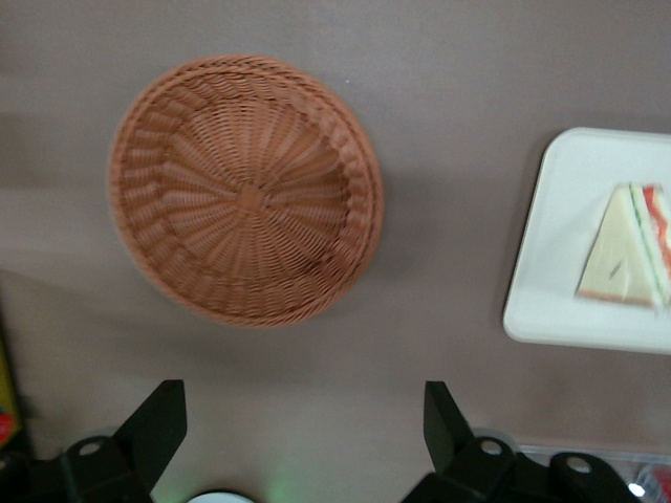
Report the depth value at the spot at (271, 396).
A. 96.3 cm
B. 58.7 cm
B.
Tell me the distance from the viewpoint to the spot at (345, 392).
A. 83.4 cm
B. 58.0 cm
B.
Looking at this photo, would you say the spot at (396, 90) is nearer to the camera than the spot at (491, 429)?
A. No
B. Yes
B.
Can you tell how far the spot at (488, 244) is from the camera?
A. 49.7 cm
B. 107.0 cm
A.
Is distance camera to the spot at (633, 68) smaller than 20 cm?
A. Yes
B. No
B.
